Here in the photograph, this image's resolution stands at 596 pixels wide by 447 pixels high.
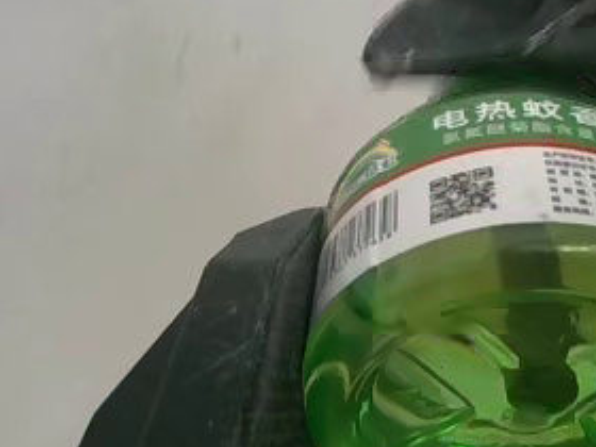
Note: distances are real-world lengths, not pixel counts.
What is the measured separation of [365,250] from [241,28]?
334 millimetres

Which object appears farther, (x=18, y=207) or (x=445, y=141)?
(x=18, y=207)

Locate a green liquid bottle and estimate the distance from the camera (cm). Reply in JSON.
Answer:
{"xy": [526, 354], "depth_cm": 7.4}

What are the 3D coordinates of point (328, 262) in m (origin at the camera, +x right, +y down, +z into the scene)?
(0.003, 0.004, 0.082)

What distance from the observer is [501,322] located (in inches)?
2.81

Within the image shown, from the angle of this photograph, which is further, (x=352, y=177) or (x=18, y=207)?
(x=18, y=207)

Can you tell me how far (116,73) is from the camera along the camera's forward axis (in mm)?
346

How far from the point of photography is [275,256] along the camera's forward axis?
8.1 centimetres

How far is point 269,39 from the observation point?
0.412m

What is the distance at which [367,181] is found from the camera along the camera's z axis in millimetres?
83

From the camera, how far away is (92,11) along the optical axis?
1.065 feet

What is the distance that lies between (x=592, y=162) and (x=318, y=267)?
2.9 centimetres

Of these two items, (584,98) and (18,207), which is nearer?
(584,98)

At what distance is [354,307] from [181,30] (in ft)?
1.018

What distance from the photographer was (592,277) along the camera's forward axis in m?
0.067

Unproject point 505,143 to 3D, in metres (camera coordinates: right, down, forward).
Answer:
(0.019, -0.007, 0.076)

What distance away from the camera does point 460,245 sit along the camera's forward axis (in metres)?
0.068
